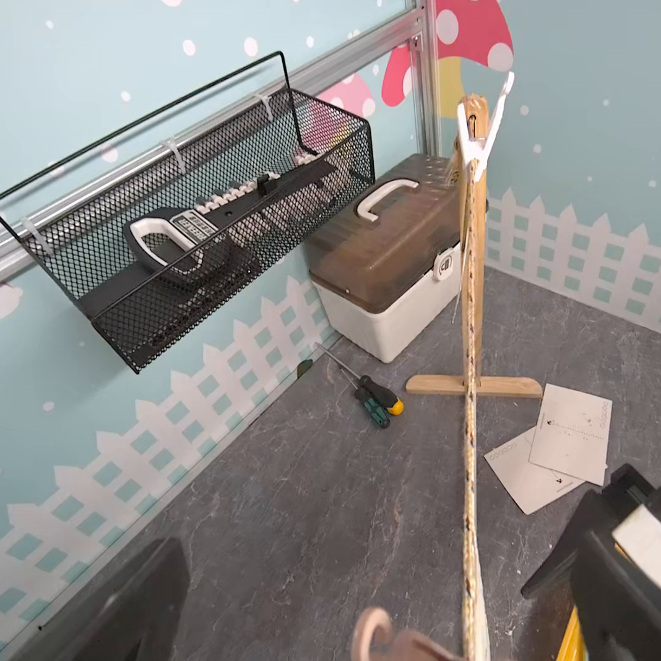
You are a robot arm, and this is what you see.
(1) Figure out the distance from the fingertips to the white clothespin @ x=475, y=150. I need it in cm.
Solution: ~30 centimeters
